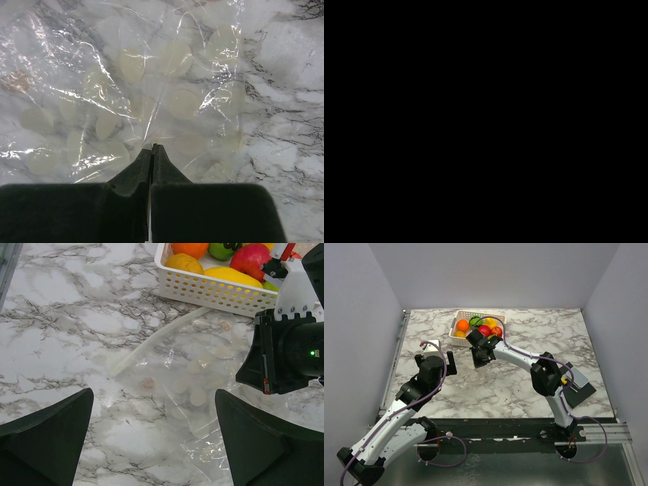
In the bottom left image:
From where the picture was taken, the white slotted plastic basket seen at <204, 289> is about 36.8 cm away.
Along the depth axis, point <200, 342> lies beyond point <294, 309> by 16.9 cm.
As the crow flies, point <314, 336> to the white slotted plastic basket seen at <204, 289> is 21.5 cm.
